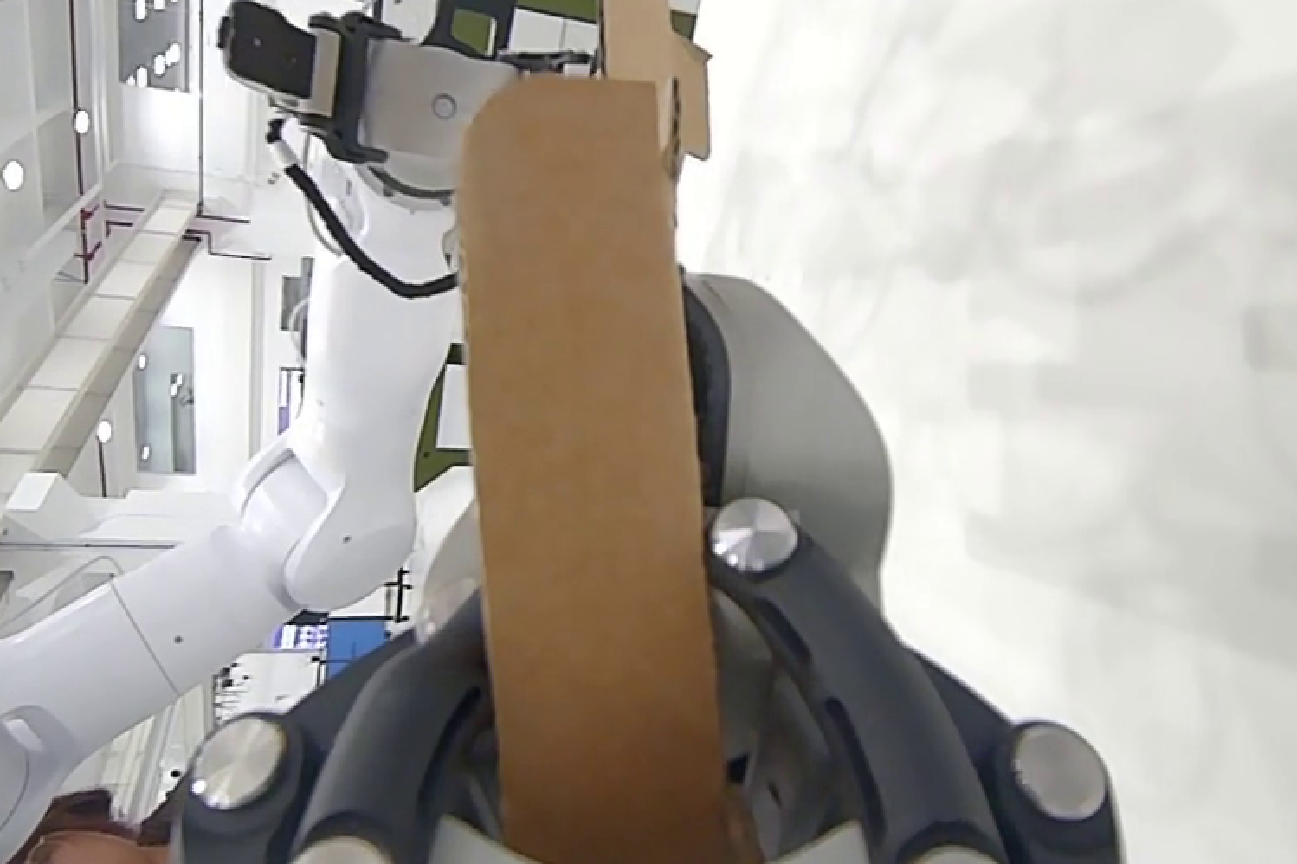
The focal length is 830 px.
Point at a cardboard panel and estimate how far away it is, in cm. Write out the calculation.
Location: (579, 426)
Opposite edges: (476, 493), (700, 472)
Apparent span = sqrt((700 - 476)^2 + (493 - 472)^2) = 225 px
Physical span ≈ 2.3 cm
Distance = focal length * physical span / apparent span = 830 * 2.3 / 225 = 8.5 cm
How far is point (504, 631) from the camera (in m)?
0.08
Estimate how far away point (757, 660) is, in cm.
9.0
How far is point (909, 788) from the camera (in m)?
0.07
